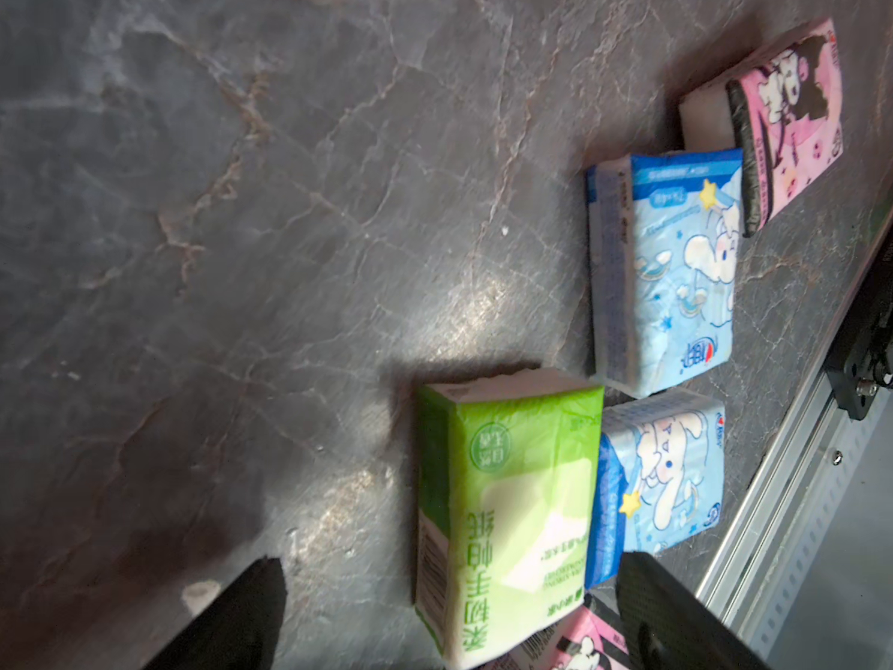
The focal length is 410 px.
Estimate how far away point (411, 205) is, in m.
0.113
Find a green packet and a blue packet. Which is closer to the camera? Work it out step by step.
Green packet: pixel (510, 520), depth: about 11.2 cm
Blue packet: pixel (658, 481), depth: about 14.4 cm
Compare the depths: 11.2 < 14.4
Closer: green packet
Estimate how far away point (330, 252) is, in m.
0.105
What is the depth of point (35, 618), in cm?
8.7
